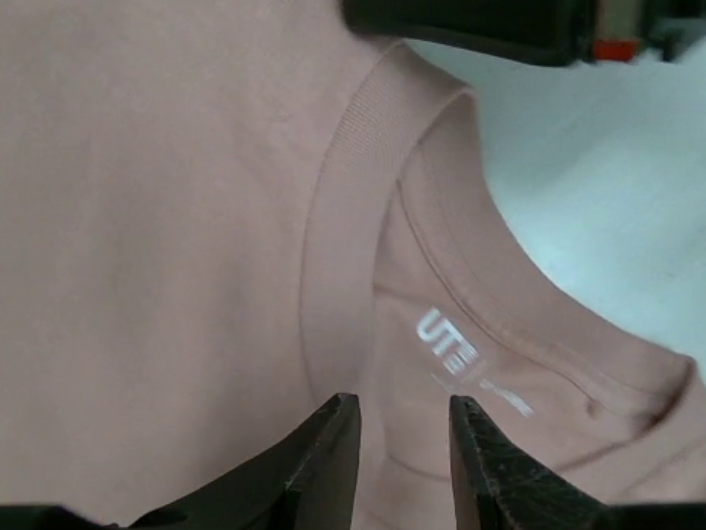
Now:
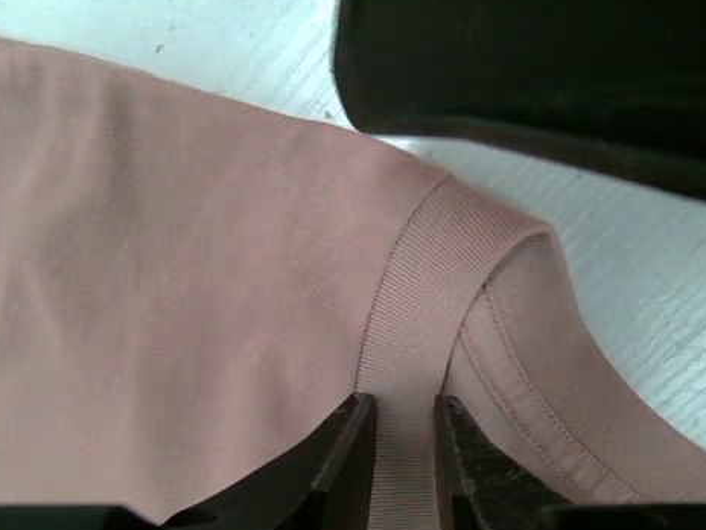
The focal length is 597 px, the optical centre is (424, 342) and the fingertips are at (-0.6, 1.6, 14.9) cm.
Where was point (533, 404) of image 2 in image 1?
[447, 247]
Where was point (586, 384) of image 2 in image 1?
[486, 232]
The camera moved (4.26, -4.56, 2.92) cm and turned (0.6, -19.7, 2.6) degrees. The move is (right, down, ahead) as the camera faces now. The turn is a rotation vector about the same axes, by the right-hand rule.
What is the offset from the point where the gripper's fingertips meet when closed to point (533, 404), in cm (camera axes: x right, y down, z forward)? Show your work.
Same point in image 1: (447, 247)
Lens distortion: small
With the camera's turn undone = (447, 247) rotated by (-0.6, 19.7, -2.6) degrees = (659, 241)
Parallax in y = 241 - 404 = -163 px
Pixels from centre = 241 - 342 = -101 px
Depth = (focal length * move down - pixels from centre * move ahead) / parallax = (597 * (-4.56) - (-101) * 2.92) / (-163) = (-2722.32 - (-294.92)) / (-163) = -2427.4 / (-163) = 14.9 cm
Right of the camera = (x - centre x) * depth / focal length = (533 - 424) * 14.9 / 597 = 2.7 cm
Down from the camera = (y - centre y) * depth / focal length = (404 - 342) * 14.9 / 597 = 1.5 cm
Offset = (right, down, depth) - fingertips = (2.7, 1.5, 14.9) - (-0.6, 1.6, 14.9) = (3.3, -0.1, 0.0) cm
If I closed now, would that point be between the fingertips? maybe
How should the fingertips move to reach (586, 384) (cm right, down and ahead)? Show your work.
Same point in image 1: (486, 232)
Lens distortion: small
With the camera's turn undone = (486, 232) rotated by (-0.6, 19.7, -2.6) degrees = (704, 220)
Parallax in y = 220 - 384 = -164 px
Pixels from centre = 220 - 342 = -122 px
Depth = (focal length * move down - pixels from centre * move ahead) / parallax = (597 * (-4.56) - (-122) * 2.92) / (-164) = (-2722.32 - (-356.24)) / (-164) = -2366.08 / (-164) = 14.4 cm
Right of the camera = (x - centre x) * depth / focal length = (586 - 424) * 14.4 / 597 = 3.9 cm
Down from the camera = (y - centre y) * depth / focal length = (384 - 342) * 14.4 / 597 = 1.0 cm
Offset = (right, down, depth) - fingertips = (3.9, 1.0, 14.4) - (-0.6, 1.6, 14.9) = (4.5, -0.6, -0.5) cm
If I closed now, would that point be between the fingertips? maybe
